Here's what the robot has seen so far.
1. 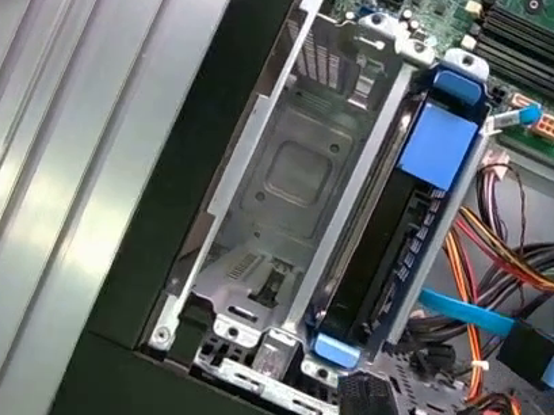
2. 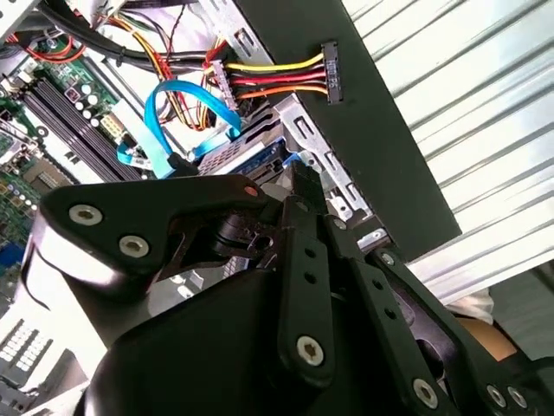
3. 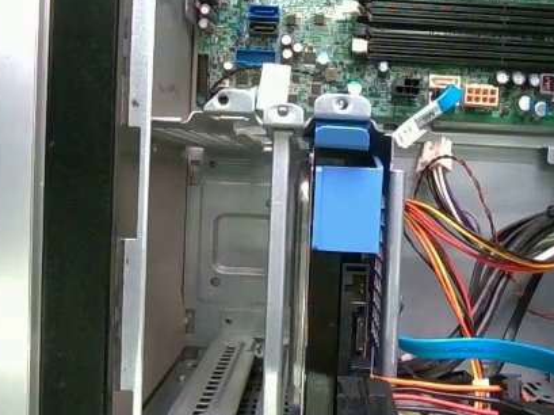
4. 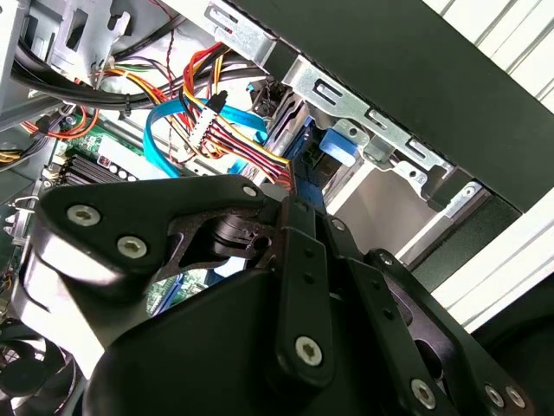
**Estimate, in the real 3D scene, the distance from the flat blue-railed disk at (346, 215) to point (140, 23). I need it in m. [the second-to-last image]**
About 0.083 m apart.

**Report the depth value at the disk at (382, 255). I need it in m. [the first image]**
0.199 m from the camera.

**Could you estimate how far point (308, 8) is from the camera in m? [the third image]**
Approximately 0.302 m.

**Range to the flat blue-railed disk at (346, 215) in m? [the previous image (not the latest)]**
0.165 m or so.

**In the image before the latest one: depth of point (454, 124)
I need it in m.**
It's roughly 0.308 m from the lens.

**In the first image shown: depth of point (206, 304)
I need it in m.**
Close to 0.196 m.

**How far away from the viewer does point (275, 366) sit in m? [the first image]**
I'd say 0.201 m.

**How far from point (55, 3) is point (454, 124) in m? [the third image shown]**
Best guess: 0.228 m.

